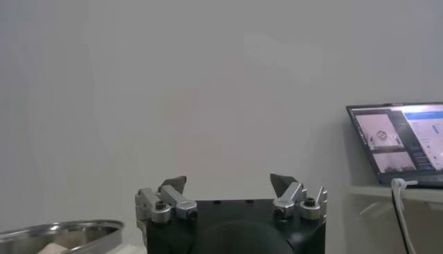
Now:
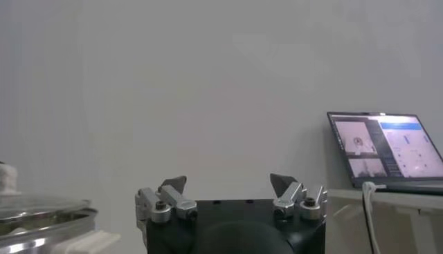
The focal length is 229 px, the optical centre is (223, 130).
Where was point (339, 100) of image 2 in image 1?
[358, 92]
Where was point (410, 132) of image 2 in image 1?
[439, 121]
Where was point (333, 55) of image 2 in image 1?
[349, 46]
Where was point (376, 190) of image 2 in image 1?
[407, 187]
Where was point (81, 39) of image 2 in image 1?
[95, 52]
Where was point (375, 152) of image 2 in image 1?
[401, 145]
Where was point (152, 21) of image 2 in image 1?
[162, 28]
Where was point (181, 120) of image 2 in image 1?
[197, 125]
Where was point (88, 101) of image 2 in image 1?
[106, 113]
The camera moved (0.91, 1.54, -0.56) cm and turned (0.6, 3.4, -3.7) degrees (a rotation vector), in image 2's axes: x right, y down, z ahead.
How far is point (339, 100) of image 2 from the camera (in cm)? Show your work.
In image 1: (358, 92)
Lens distortion: small
Without the rotation = (358, 92) rotated by (-0.6, -3.4, 3.7) degrees = (342, 104)
Shift in y = 104 − 100 = 4 px, too small to triangulate
Depth by eye ≈ 79.1 cm
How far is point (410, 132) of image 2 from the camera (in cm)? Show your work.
In image 1: (439, 121)
Lens distortion: small
Without the rotation = (439, 121) rotated by (-0.6, -3.4, 3.7) degrees = (415, 137)
Shift in x = 415 − 410 = 5 px, too small to triangulate
Depth by eye ≈ 75.0 cm
